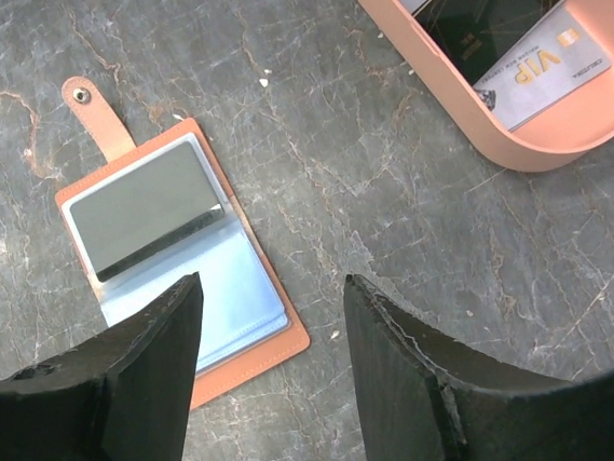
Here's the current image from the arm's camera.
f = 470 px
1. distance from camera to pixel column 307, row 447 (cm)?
About 25.6 cm.
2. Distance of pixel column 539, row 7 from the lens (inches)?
Approximately 10.8 in.
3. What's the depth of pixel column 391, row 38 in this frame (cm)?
Roughly 28.0 cm.
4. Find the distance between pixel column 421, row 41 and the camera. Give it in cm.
About 25.0 cm from the camera.
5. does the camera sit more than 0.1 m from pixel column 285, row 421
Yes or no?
Yes.
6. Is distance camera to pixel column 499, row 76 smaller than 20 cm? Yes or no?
No.
